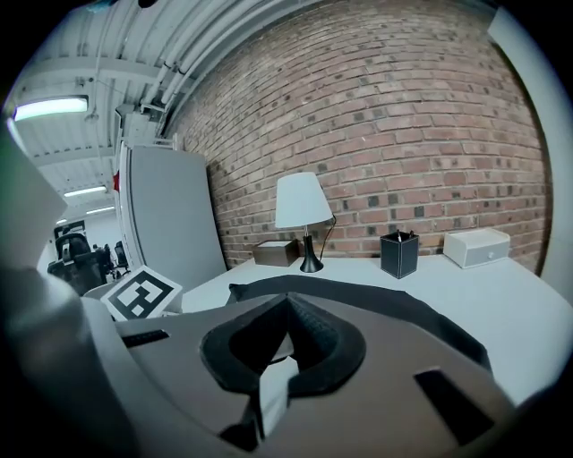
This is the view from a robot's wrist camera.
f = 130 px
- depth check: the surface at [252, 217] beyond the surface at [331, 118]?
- yes
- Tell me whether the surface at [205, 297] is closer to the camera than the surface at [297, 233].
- yes
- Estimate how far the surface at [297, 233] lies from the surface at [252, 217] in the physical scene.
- 12.0 in
